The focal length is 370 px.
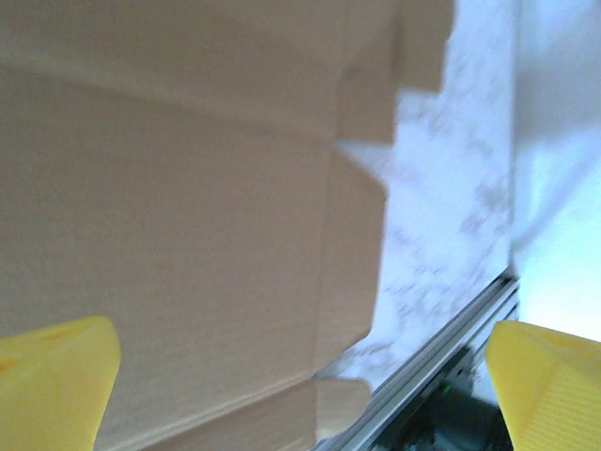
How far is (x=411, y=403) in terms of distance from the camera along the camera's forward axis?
1.190 feet

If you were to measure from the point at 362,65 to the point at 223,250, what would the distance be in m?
0.169

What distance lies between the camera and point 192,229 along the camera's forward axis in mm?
181

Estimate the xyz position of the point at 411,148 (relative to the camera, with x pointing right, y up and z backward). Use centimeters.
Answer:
(9.9, 6.6, -32.3)

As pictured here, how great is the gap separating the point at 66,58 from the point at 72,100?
15 millimetres

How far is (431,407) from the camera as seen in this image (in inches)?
14.81

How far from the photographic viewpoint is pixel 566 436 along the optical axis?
0.068m

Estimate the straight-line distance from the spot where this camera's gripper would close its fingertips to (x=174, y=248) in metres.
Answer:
0.101

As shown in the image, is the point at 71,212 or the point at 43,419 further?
the point at 71,212

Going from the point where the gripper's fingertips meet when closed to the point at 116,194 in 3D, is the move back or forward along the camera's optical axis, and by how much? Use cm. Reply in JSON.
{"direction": "forward", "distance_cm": 5.9}

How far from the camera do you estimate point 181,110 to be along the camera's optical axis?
0.171 metres

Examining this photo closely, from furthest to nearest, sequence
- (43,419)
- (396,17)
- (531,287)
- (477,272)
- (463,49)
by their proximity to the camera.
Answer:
(531,287) → (477,272) → (463,49) → (396,17) → (43,419)

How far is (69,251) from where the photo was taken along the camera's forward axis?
0.472 ft

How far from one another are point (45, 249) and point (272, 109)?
13.1 cm

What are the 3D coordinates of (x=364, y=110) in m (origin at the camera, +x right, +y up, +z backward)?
(0.048, 0.084, -0.271)

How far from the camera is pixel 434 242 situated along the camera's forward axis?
37.1cm

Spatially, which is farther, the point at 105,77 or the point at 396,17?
the point at 396,17

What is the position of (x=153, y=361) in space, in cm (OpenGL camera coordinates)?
(-6.9, -6.5, -17.2)

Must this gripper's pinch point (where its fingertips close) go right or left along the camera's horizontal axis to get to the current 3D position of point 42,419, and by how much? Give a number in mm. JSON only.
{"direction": "left", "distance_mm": 50}

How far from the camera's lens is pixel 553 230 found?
0.555 metres

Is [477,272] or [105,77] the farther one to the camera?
[477,272]

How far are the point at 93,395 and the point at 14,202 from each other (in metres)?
0.086

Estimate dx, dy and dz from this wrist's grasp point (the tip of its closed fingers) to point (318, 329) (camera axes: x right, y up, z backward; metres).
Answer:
(0.013, -0.043, -0.160)

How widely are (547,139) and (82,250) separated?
2.004ft

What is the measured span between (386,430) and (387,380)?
0.050 meters

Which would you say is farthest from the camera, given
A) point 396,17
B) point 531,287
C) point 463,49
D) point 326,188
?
point 531,287

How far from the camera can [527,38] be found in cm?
52.6
